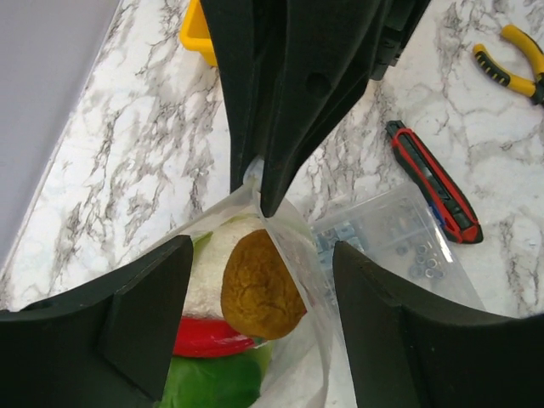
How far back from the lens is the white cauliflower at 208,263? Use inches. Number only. 8.9
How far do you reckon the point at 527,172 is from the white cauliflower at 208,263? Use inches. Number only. 13.8
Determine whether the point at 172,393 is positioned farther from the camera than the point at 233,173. yes
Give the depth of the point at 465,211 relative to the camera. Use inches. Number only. 13.5
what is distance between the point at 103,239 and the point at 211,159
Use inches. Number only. 7.0
